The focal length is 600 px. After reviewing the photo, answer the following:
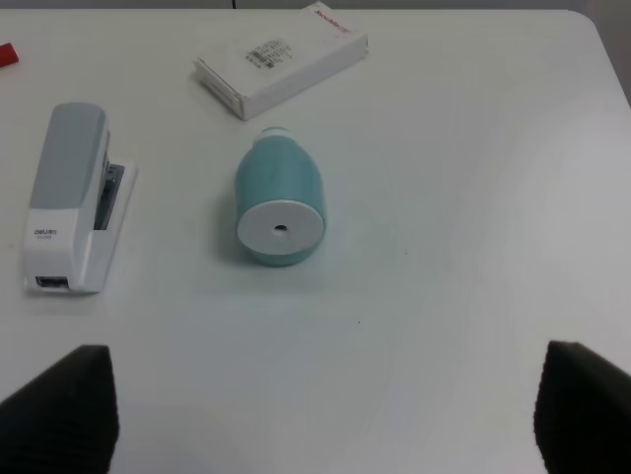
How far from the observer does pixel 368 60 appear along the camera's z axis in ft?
1.98

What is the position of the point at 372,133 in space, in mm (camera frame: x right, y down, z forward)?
(49, -93, 540)

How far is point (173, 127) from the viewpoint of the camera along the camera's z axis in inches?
21.37

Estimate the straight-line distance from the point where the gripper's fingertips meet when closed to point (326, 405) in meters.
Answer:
0.28

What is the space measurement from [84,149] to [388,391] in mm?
269

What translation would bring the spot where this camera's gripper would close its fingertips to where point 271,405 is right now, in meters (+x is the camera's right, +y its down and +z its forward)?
(-0.032, 0.078, 0.269)

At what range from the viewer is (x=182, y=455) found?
0.37 metres

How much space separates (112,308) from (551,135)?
39.7 cm

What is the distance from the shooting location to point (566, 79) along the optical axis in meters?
0.59

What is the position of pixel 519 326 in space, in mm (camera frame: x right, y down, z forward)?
(141, 62, 424)

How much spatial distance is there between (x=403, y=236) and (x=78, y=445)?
1.266 feet

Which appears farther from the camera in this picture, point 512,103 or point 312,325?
point 512,103

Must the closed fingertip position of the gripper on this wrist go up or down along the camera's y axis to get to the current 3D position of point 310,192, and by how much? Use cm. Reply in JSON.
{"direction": "up", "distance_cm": 6.0}

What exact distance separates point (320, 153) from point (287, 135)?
0.10 meters

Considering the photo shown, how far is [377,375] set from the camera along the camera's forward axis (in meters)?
0.40

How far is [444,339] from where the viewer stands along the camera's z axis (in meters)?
0.42

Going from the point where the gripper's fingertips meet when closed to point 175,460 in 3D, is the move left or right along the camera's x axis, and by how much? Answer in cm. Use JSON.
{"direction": "left", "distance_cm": 8.9}

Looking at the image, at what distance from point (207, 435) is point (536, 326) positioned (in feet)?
0.77

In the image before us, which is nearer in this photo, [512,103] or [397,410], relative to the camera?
[397,410]

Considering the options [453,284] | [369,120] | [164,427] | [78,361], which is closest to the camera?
[78,361]

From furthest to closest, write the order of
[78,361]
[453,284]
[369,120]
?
[369,120] → [453,284] → [78,361]

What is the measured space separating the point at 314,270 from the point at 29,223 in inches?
7.83

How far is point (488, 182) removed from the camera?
506mm

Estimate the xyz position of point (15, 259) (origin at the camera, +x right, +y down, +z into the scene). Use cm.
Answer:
(-22.7, 1.6, 45.5)

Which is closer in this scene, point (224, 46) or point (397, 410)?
point (397, 410)

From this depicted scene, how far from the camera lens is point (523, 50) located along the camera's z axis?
0.61 m

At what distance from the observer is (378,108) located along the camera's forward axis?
1.840ft
